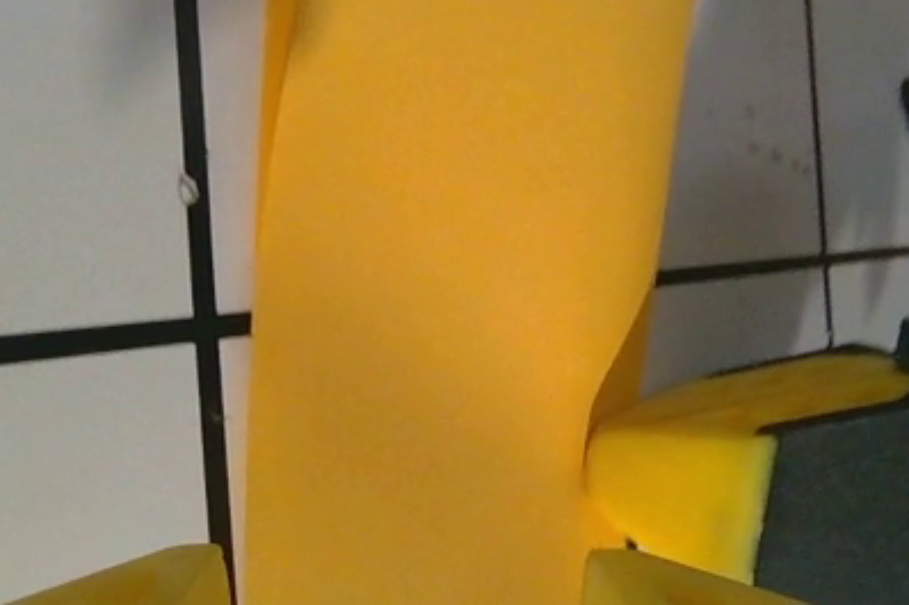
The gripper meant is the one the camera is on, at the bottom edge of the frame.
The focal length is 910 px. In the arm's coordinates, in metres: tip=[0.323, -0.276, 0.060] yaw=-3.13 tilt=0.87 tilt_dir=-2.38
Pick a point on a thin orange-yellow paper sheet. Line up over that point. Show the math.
Thin orange-yellow paper sheet: pixel (476, 97)
Where the gripper would land: (175, 519)
Error right in the picture ≈ 0.057 m
Error up in the picture ≈ 0.072 m
Picture right, in the arm's axes = (cos(yaw), sin(yaw)) = (cos(-3.13), sin(-3.13)) = (-1.000, -0.012)
Picture up, in the arm's axes = (-sin(yaw), cos(yaw)) = (0.012, -1.000)
Move = error right × picture right + error up × picture up = 0.057 × (-1.000, -0.012) + 0.072 × (0.012, -1.000) = (-0.056, -0.073) m
Goal = tip + move = (0.323, -0.276) + (-0.056, -0.073) = (0.267, -0.349) m
Length of the move = √((-0.056)² + (-0.073)²) = 0.092 m
Lined up to begin with (within 0.02 m)? 0.092 ≥ 0.02, so no
